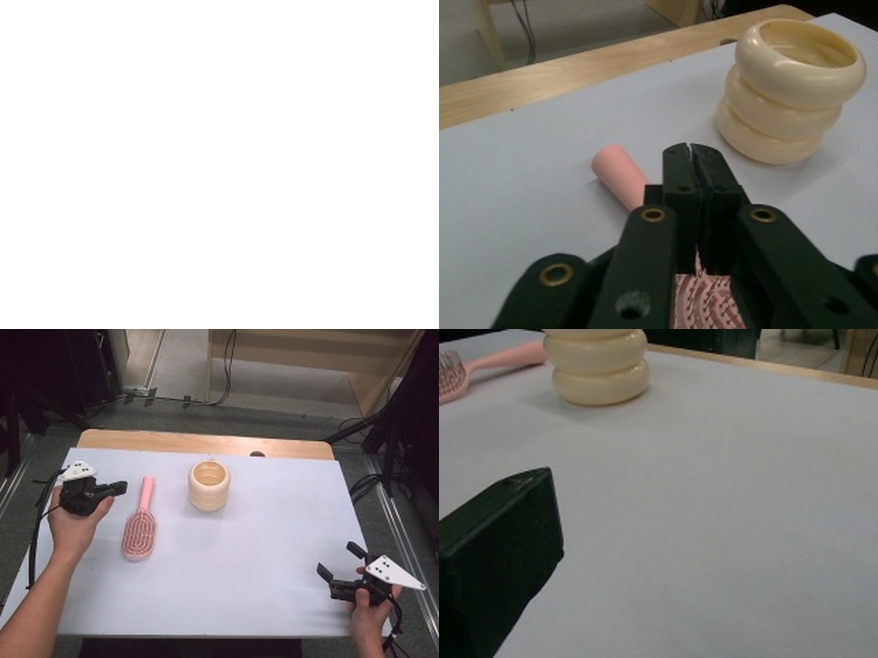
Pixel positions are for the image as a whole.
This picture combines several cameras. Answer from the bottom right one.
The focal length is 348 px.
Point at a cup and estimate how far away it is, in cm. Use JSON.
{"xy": [592, 345], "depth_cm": 32.2}
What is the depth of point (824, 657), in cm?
14.0
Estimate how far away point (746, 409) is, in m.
0.346
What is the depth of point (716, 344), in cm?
165.6
